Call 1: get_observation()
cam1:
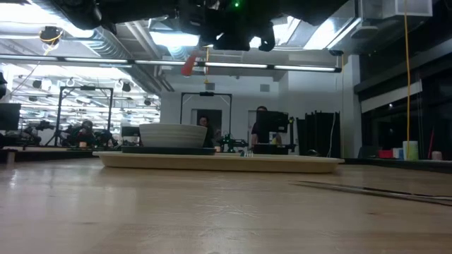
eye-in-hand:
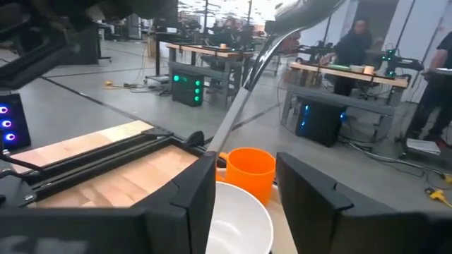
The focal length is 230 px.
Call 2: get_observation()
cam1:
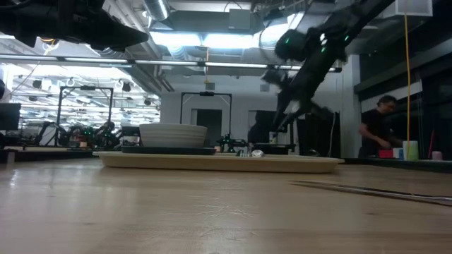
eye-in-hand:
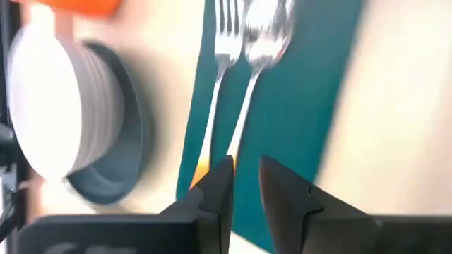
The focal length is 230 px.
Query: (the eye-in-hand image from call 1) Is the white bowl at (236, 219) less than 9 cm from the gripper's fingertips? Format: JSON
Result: {"answer": false}
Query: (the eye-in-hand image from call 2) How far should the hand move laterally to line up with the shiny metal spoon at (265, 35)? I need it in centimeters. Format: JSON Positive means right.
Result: {"right_cm": 2.1}
